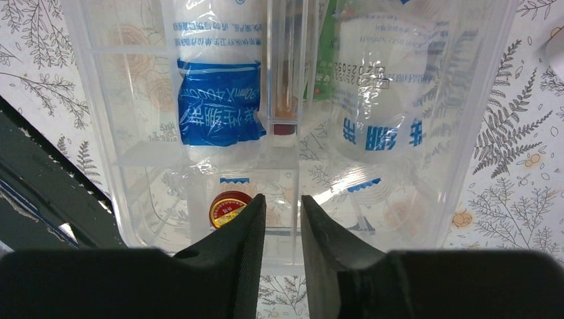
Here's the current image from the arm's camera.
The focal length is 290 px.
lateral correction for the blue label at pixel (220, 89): Left.
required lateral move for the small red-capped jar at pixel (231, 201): Left.
